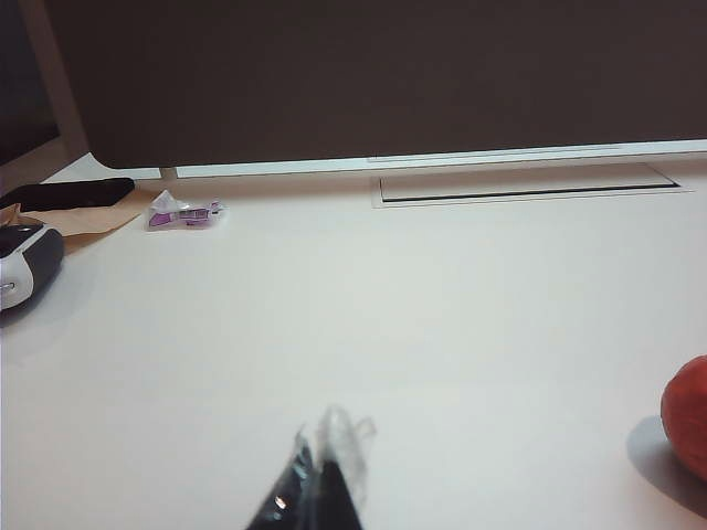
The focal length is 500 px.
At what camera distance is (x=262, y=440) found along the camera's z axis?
0.996ft

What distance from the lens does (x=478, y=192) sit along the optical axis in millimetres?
649

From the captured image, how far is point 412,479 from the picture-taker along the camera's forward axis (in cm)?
27.4

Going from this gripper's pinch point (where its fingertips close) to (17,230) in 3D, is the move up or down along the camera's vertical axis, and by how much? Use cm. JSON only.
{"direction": "up", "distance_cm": 7.3}

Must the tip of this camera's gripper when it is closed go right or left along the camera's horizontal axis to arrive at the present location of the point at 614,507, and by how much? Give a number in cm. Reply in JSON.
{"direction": "right", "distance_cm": 13.6}

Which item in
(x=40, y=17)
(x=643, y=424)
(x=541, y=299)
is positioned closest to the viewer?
(x=643, y=424)

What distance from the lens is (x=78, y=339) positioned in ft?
1.330

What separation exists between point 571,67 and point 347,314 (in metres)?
0.490

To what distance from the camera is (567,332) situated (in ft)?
1.252

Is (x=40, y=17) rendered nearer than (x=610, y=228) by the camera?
No

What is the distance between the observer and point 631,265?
0.466 metres

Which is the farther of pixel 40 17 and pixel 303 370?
pixel 40 17

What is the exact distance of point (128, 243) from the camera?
1.846 ft

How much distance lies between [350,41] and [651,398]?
1.770 ft

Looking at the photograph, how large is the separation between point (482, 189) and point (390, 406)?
0.409 metres

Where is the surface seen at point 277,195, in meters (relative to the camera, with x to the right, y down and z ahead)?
(-0.114, -0.095, 0.673)

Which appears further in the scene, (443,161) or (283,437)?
(443,161)

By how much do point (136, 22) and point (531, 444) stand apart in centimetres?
66.3

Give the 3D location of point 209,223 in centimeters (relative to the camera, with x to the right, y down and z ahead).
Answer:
(-18.5, -5.2, 60.4)

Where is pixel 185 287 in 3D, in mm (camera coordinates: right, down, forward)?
(-166, 20, 470)

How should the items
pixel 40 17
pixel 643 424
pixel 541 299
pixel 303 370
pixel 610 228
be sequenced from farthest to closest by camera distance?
pixel 40 17
pixel 610 228
pixel 541 299
pixel 303 370
pixel 643 424

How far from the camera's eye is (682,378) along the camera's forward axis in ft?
0.826

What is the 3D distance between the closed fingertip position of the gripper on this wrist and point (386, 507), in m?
0.187

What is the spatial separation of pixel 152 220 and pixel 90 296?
0.157 meters

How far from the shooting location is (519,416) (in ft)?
1.016

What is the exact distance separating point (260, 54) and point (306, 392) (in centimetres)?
49.5

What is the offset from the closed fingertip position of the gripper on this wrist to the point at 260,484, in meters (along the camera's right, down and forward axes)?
(-0.047, 0.082, 0.181)
